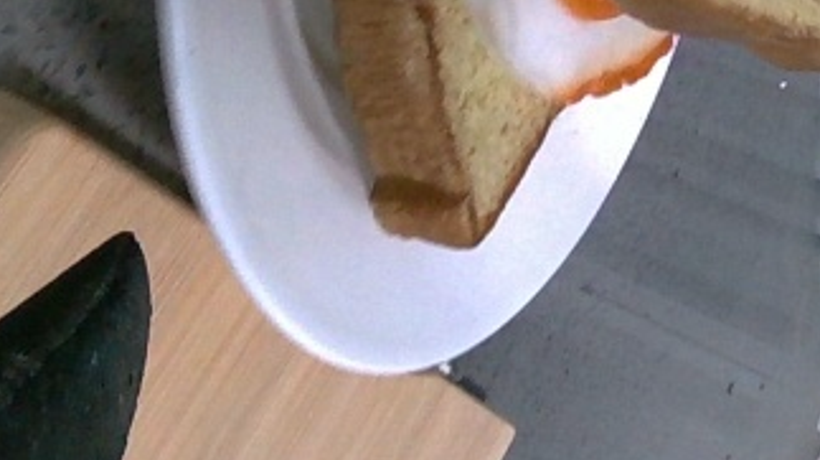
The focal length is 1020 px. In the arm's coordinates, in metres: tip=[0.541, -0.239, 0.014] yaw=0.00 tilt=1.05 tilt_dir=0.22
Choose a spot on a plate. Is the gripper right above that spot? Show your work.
Plate: pixel (387, 306)
Where the gripper would land: (192, 163)
Offset right in the picture ≈ 0.053 m
Offset up in the picture ≈ -0.049 m
Picture right, in the arm's axes = (cos(yaw), sin(yaw)) = (cos(0.00), sin(0.00)) = (1.000, 0.000)
Picture up, in the arm's axes = (-sin(yaw), cos(yaw)) = (0.000, 1.000)
Move = offset right · picture right + offset up · picture up = 0.053 · (1.000, 0.000) + (-0.049) · (0.000, 1.000) = (0.053, -0.049) m
New position = tip + move = (0.541, -0.239) + (0.053, -0.049) = (0.594, -0.288) m
Distance to move = √(0.053² + (-0.049)²) = 0.072 m
Lined up (within 0.02 m)? 0.072 ≥ 0.02, so no
